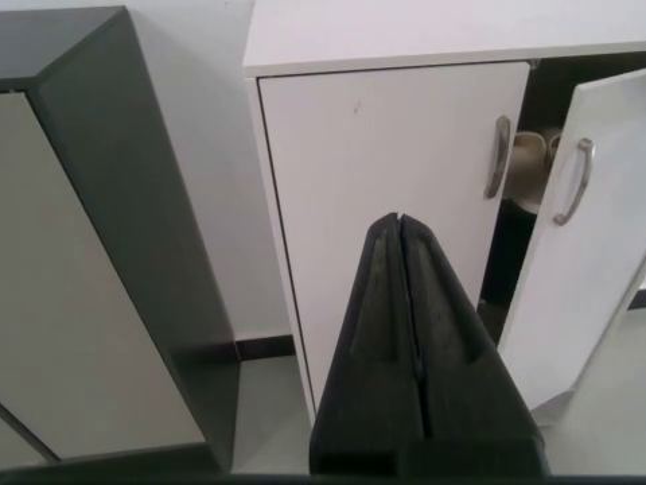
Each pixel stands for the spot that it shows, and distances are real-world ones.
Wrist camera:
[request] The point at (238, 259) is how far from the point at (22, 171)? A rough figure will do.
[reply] 53 cm
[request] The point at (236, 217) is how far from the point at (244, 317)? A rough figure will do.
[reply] 31 cm
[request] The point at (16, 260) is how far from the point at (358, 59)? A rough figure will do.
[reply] 47 cm
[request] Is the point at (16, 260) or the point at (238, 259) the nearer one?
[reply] the point at (16, 260)
